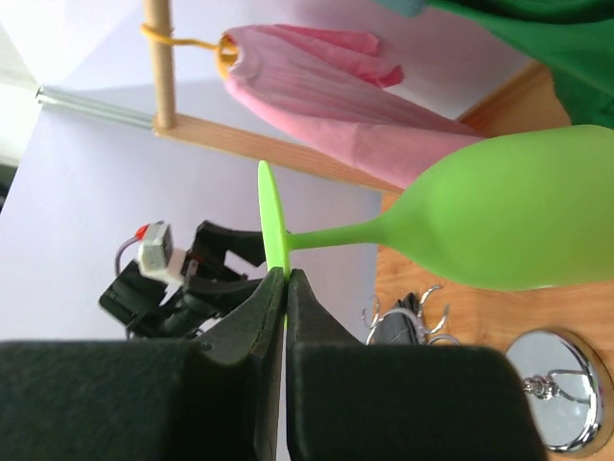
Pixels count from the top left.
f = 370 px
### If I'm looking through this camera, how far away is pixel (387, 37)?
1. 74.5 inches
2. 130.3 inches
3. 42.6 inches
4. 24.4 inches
4.

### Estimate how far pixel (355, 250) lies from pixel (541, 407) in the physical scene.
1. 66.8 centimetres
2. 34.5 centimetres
1.

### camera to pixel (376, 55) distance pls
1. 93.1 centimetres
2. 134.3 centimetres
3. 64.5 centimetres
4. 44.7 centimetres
3.

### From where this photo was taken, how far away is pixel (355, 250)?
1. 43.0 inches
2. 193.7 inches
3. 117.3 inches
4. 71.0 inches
1.

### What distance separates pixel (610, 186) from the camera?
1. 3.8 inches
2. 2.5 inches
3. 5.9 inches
3.

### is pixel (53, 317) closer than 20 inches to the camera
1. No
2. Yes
1.

